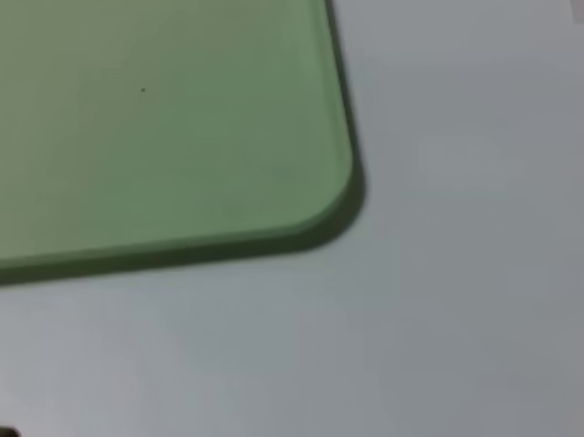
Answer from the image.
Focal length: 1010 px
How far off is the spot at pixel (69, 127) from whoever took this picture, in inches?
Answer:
About 17.0 inches.
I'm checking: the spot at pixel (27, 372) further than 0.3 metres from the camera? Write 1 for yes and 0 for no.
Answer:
1
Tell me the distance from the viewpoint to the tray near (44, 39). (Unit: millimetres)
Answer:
Roughly 458 millimetres.
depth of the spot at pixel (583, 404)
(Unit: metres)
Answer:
The depth is 0.361 metres.
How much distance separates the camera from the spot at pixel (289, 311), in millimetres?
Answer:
About 384 millimetres.
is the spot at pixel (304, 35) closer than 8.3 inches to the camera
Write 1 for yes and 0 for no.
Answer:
0
